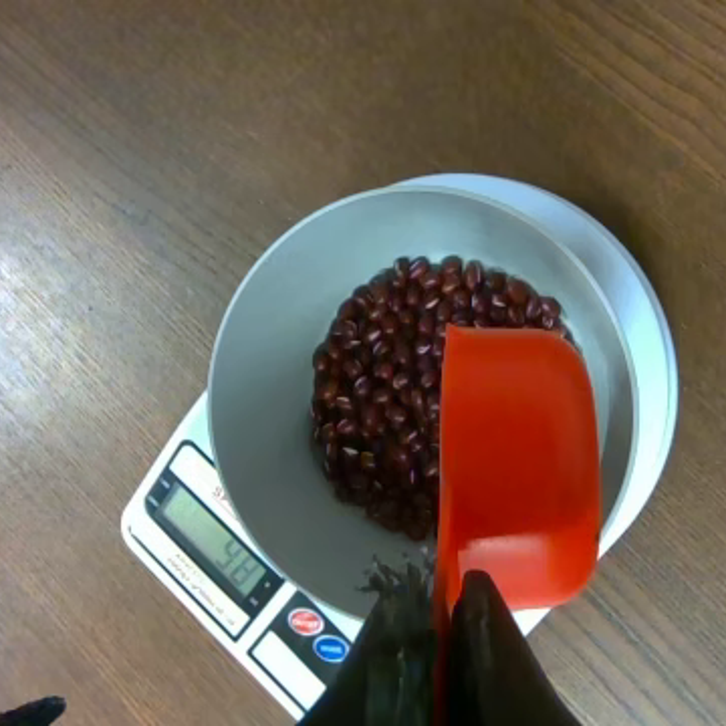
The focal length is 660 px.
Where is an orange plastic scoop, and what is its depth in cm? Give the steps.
Location: (519, 416)
Opposite edges: (443, 468), (600, 472)
Span in the image = √((600 − 443)² + (472 − 468)²) = 157 px
Physical span ≈ 2.6 cm
Distance from the camera = focal length × physical span ÷ span in the image = 660 × 2.6 ÷ 157 = 10.9 cm
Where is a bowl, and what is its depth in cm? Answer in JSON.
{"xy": [317, 537], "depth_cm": 20.3}
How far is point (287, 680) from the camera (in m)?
0.262
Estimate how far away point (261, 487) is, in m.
0.199
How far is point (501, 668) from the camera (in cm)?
6.4
